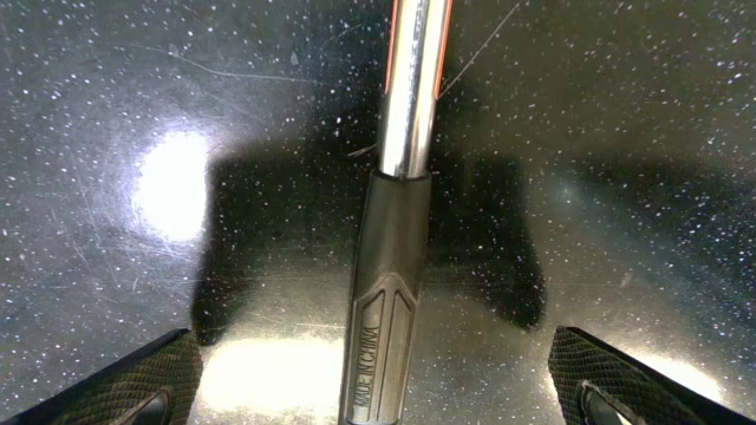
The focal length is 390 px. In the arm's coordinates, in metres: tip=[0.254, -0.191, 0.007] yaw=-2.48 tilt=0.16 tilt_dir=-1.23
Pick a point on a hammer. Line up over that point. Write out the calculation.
Hammer: at (390, 272)
Spot straight below the gripper: (377, 334)
Gap right in the image ≈ 0.003 m
Gap up in the image ≈ 0.023 m
Image right, in the arm's axes = (cos(yaw), sin(yaw)) = (cos(-2.48), sin(-2.48)) = (-0.789, -0.614)
Image up, in the arm's axes = (-sin(yaw), cos(yaw)) = (0.614, -0.789)
Move = gap right × image right + gap up × image up = 0.003 × (-0.789, -0.614) + 0.023 × (0.614, -0.789) = (0.012, -0.020) m
Goal = tip + move = (0.254, -0.191) + (0.012, -0.020) = (0.266, -0.211) m
Distance to move = √(0.012² + (-0.020)²) = 0.023 m
Lined up already (within 0.02 m)? 0.023 ≥ 0.02, so no
